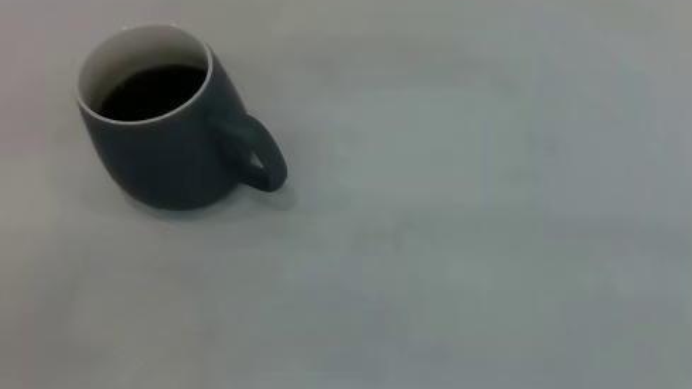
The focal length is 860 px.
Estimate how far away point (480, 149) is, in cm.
58.6
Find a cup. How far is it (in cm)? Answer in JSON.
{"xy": [170, 150], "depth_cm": 51.2}
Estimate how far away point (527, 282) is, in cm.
53.5
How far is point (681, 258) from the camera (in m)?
0.543
